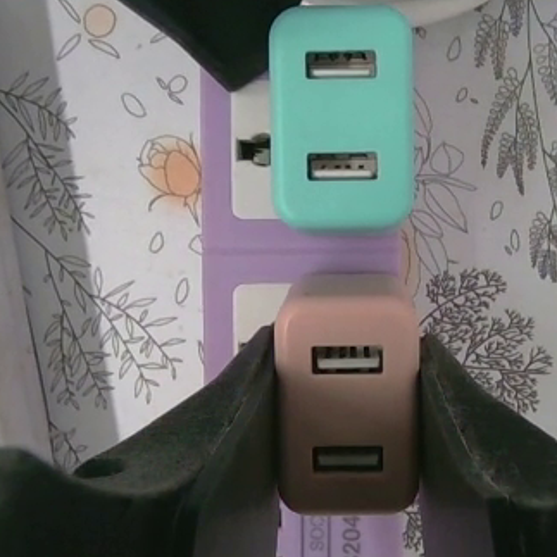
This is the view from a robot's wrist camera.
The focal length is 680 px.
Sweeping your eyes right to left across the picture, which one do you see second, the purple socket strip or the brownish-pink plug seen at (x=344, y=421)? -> the purple socket strip
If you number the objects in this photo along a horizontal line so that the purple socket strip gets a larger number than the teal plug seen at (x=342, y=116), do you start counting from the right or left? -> right
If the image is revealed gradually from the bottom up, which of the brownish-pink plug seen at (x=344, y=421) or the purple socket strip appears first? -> the brownish-pink plug
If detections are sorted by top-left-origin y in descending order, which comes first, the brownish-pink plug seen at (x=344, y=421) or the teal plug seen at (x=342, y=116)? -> the brownish-pink plug
